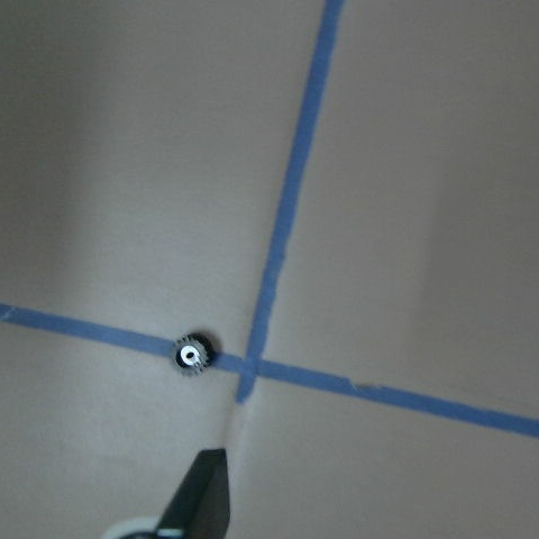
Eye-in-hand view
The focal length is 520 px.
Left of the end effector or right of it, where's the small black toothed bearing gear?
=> left
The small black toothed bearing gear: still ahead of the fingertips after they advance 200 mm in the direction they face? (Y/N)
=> N.
